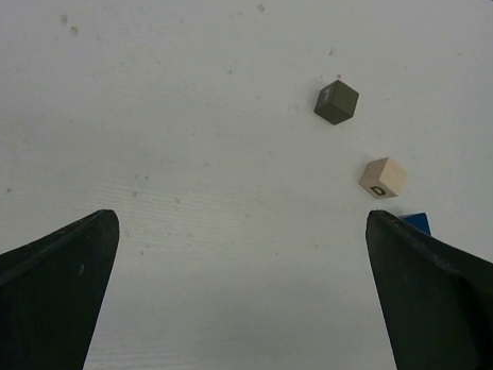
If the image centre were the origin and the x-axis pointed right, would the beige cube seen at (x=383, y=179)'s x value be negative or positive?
Positive.
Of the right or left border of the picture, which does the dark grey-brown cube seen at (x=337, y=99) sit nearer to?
Right.
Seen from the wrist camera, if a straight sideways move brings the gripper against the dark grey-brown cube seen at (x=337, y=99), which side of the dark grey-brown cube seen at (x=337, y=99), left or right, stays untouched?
Right.
